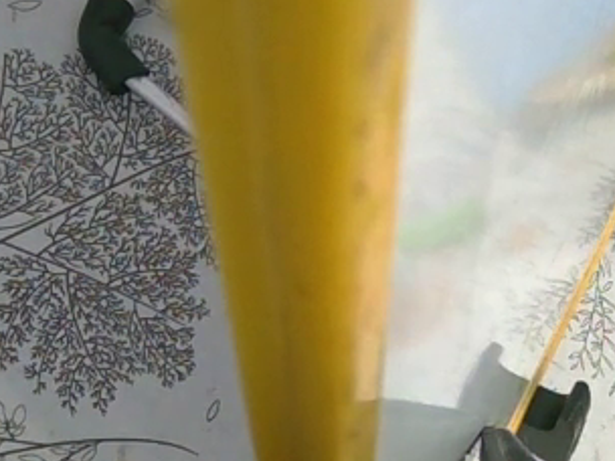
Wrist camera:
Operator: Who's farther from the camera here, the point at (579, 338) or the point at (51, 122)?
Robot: Farther: the point at (579, 338)
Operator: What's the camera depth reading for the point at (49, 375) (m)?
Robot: Roughly 0.197 m from the viewpoint.
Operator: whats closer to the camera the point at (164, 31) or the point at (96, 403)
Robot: Pretty sure it's the point at (96, 403).
